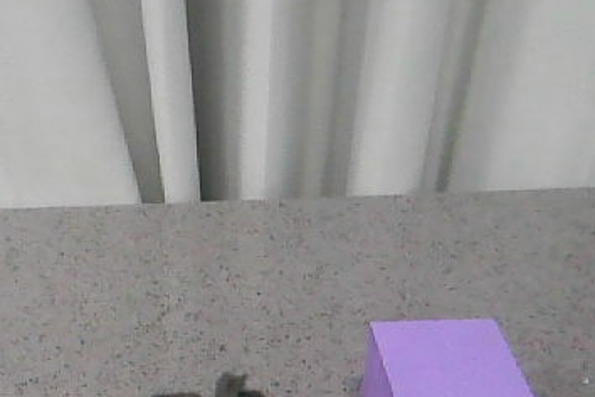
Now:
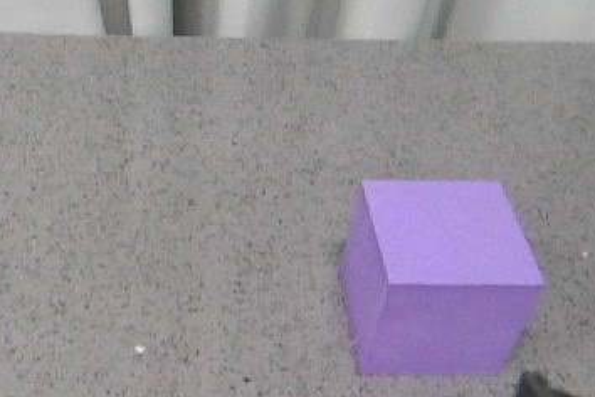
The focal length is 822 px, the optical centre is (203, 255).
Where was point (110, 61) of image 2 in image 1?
[146, 226]
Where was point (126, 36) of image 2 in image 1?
[160, 203]
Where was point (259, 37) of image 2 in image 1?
[277, 198]
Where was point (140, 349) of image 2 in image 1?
out of view
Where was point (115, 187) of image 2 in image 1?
[154, 338]
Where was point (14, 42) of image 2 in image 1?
[62, 214]
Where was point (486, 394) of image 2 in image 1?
out of view
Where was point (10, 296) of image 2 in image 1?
out of view
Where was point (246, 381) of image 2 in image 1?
out of view
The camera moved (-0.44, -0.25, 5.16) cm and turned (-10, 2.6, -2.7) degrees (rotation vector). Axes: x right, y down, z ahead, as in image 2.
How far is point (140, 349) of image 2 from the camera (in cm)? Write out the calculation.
Match in image 1: out of view, so can't triangulate
Estimated depth ≈ 36.1 cm
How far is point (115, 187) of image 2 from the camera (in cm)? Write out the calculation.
Match in image 1: (154, 338)
Lens distortion: small
With the camera's turn undone = (154, 338) rotated by (10, -2.6, 2.7) degrees = (116, 191)
Shift in y = 191 − 187 = 4 px, too small to triangulate
Estimated depth ≈ 43.5 cm
